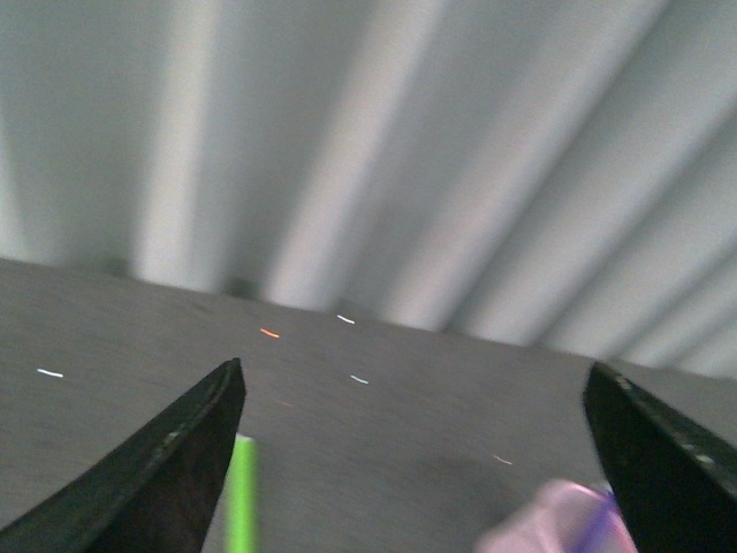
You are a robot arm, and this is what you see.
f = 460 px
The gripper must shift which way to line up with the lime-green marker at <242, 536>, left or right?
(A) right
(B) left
B
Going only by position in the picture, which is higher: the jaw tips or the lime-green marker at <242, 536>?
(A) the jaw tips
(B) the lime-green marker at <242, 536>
A
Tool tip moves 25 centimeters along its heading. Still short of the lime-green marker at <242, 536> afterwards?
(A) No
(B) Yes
A
